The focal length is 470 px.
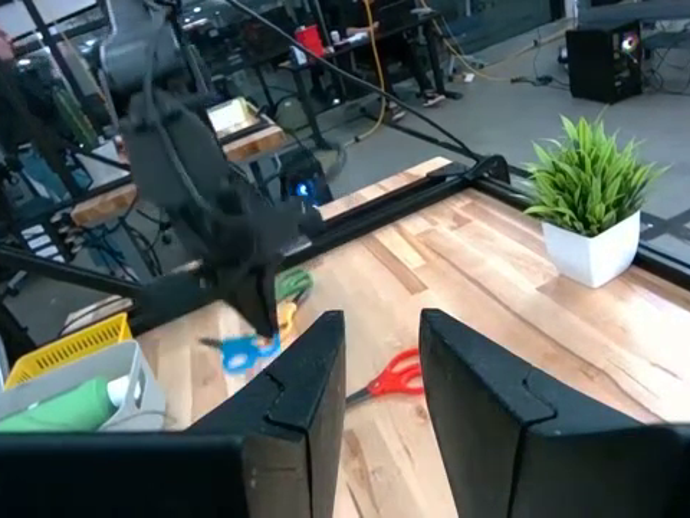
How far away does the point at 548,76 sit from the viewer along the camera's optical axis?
178.47 inches

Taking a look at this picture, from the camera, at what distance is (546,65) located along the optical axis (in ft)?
15.936

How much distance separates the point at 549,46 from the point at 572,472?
626.2 cm

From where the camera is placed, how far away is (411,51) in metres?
5.063

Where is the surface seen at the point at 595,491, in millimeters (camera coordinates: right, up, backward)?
(25, -23, -46)

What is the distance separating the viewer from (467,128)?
411.2cm

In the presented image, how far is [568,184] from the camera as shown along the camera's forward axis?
44.7cm

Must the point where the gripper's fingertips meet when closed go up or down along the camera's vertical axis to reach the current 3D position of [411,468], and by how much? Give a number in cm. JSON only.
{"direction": "down", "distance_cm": 15.2}

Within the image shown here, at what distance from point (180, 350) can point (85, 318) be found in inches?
10.58

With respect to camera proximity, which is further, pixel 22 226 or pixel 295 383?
pixel 22 226

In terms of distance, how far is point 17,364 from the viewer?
60.9 centimetres

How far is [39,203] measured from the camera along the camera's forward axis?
1701mm

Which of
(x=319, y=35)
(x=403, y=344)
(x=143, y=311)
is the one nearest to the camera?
(x=403, y=344)

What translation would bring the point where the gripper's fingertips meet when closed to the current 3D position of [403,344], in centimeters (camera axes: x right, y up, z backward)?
(5.3, -7.5, -40.0)

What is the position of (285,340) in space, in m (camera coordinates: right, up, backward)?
(-0.074, -0.101, -0.584)

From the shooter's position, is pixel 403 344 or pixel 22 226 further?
pixel 22 226

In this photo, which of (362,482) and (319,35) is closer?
(362,482)

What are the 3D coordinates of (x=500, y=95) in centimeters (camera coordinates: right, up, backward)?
(156.9, 164.1, -467.6)

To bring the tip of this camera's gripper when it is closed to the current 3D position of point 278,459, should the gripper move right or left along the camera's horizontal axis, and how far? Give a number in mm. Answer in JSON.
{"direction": "left", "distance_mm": 17}

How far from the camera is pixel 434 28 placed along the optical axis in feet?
16.605

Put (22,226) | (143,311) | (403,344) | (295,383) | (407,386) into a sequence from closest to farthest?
(295,383) < (407,386) < (403,344) < (143,311) < (22,226)

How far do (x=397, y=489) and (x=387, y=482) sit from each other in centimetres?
1.1

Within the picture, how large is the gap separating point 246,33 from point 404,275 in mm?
4335

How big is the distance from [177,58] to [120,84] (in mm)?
49

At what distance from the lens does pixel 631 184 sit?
44.3cm

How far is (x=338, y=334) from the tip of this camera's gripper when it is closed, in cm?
2.2

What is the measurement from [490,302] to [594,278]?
0.109m
